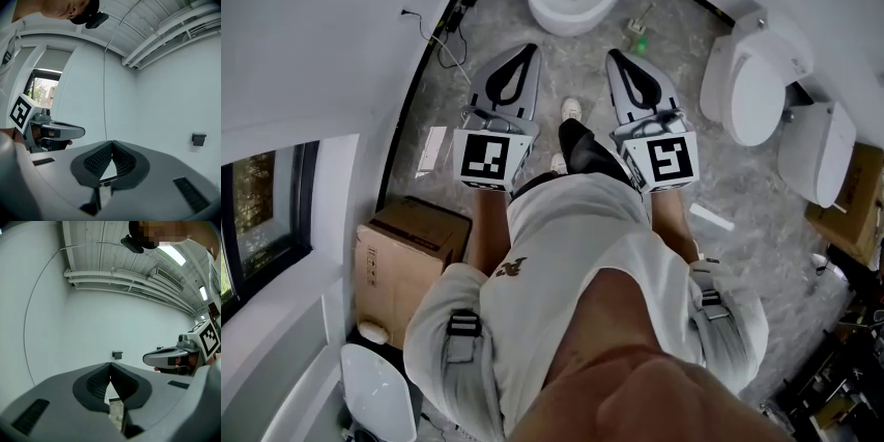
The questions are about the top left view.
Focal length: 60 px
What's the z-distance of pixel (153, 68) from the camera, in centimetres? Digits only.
109.0

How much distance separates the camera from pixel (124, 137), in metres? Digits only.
1.195

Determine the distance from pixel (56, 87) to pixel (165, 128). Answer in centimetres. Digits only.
173.2

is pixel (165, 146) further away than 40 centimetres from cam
Yes

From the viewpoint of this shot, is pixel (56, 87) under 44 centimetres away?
No

